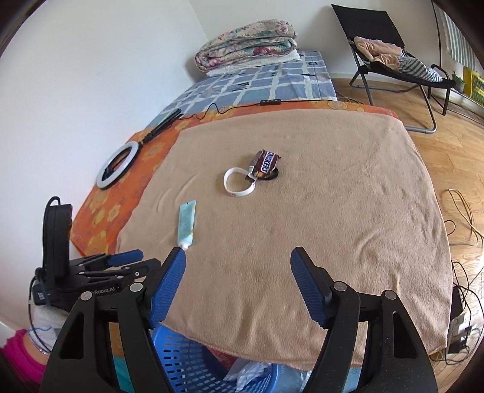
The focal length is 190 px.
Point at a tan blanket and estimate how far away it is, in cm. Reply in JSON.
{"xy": [351, 195], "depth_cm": 26.5}
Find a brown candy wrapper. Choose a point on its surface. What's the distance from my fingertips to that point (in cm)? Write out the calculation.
Where the fingertips would meet: pixel (239, 252), depth ≈ 12.9 cm
Brown candy wrapper: pixel (263, 168), depth ≈ 33.7 cm
Forward = object depth - fingertip depth = 33.7 - 12.9 = 20.8 cm
Right of the fingertips ≈ 4.5 cm
Down from the fingertips ≈ -9.6 cm
Straight-line distance = sqrt(forward^2 + right^2 + down^2) = sqrt(20.8^2 + 4.5^2 + (-9.6)^2) = 23.3 cm
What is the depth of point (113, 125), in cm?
73.8
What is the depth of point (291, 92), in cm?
60.0
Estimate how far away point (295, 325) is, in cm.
18.7
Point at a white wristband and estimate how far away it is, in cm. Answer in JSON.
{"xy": [230, 171], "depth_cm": 37.3}
